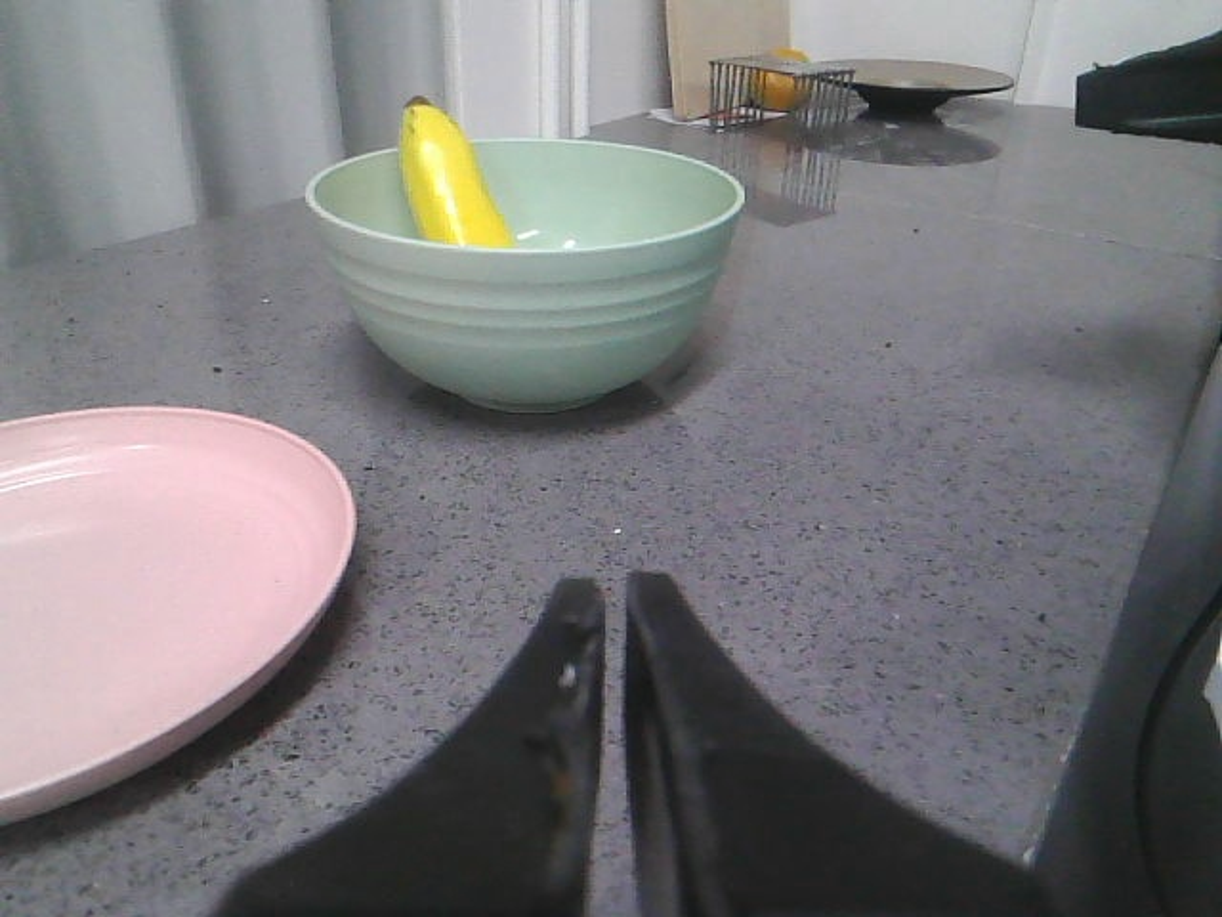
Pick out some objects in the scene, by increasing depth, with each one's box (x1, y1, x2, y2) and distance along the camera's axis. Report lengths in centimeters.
- pink plate: [0, 407, 355, 823], 32.2 cm
- green bowl: [306, 139, 745, 413], 35.7 cm
- yellow banana: [399, 97, 514, 246], 45.6 cm
- orange fruit: [752, 48, 810, 111], 110.4 cm
- metal wire basket: [708, 55, 853, 130], 118.2 cm

